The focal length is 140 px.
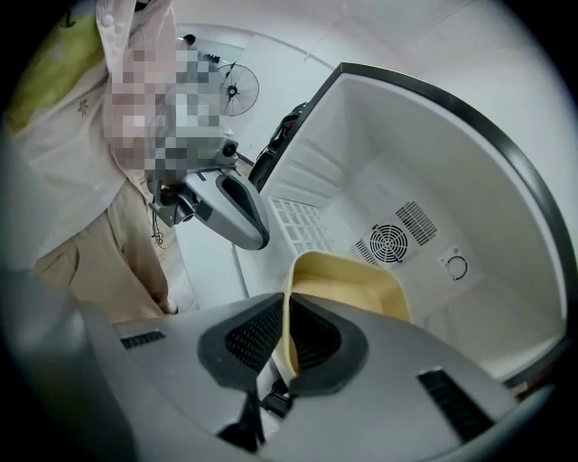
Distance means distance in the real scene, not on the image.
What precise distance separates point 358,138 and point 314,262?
0.794 feet

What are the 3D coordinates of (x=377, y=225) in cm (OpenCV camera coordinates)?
(20.0, -0.7, 27.8)

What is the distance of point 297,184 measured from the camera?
26.5 cm

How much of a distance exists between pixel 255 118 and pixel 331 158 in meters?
2.240

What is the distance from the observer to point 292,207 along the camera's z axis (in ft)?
0.936

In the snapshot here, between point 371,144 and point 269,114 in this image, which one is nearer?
point 371,144

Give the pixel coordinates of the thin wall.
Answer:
[361, 293]

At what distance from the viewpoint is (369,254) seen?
0.947 feet

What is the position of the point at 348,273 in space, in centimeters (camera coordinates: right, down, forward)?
(7.0, 5.5, 15.3)

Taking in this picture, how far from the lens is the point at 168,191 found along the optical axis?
12.0 centimetres

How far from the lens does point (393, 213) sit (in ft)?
0.834

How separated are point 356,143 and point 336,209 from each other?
178 mm

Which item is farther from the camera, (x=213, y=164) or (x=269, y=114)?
(x=269, y=114)

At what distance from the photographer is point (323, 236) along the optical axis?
288 millimetres

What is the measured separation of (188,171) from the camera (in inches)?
4.28

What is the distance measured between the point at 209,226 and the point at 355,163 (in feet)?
1.005

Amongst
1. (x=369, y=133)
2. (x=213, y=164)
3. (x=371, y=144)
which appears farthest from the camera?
(x=371, y=144)

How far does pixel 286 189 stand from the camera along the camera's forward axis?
0.868 ft
